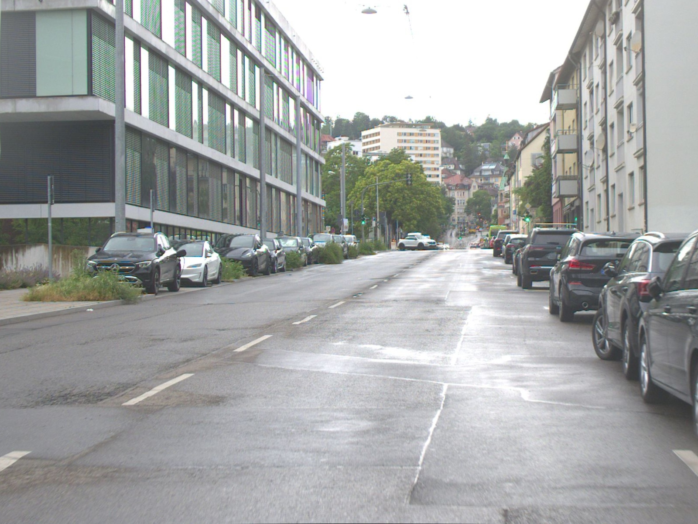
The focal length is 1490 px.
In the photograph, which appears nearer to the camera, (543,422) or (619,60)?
(543,422)

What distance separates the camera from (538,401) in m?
14.0

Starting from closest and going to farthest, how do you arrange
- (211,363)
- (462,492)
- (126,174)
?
(462,492)
(211,363)
(126,174)

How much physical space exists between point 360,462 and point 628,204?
2353 inches

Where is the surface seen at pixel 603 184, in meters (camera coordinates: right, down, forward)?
(13.61, -4.07, 79.66)

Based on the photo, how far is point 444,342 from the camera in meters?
21.1

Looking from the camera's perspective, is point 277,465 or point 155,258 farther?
point 155,258

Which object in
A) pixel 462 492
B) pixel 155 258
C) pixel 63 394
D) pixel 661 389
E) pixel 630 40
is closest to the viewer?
pixel 462 492

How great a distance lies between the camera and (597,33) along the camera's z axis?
3132 inches

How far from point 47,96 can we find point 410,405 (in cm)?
4176

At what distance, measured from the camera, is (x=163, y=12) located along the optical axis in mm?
62456

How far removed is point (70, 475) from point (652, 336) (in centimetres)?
619

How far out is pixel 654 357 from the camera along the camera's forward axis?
13509 mm

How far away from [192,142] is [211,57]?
795 centimetres

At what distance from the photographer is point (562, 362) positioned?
59.1 ft

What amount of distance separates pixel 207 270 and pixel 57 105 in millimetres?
11092

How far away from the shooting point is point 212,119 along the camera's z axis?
73098 millimetres

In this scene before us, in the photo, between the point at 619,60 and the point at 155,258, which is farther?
the point at 619,60

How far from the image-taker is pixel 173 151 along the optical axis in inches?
2527

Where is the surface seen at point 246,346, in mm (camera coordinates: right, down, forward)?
(-1378, 1127, 20108)

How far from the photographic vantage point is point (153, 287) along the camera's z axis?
37.6 metres

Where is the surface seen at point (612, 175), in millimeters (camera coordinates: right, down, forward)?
(13182, -4302, 74677)

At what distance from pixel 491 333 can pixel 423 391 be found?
835 centimetres
